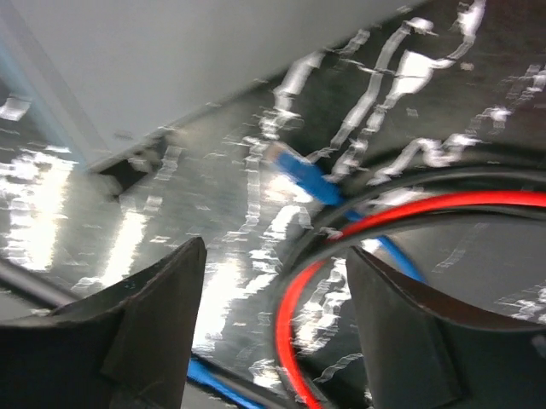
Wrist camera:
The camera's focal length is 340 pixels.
Would you say the surface at <511, 112> is behind the surface at <182, 42>, depth-wise, from the camera's view?
Yes
Would you say the surface at <200, 234> is behind the surface at <353, 112>, depth-wise, from the camera's view?
Yes
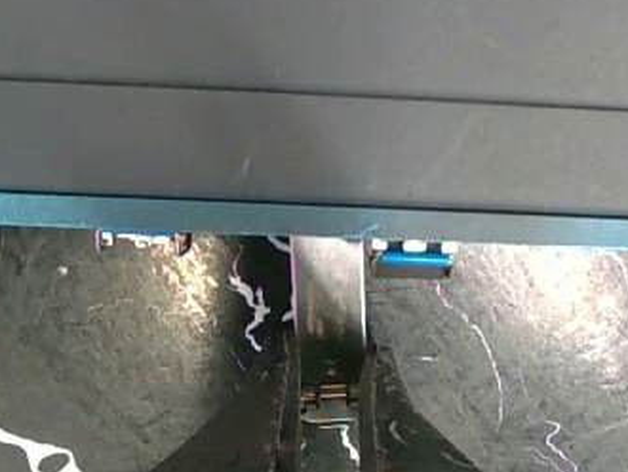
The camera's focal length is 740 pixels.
Would you say the surface at <335, 6> is behind the surface at <429, 347>, depth-wise, from the camera's view?
No
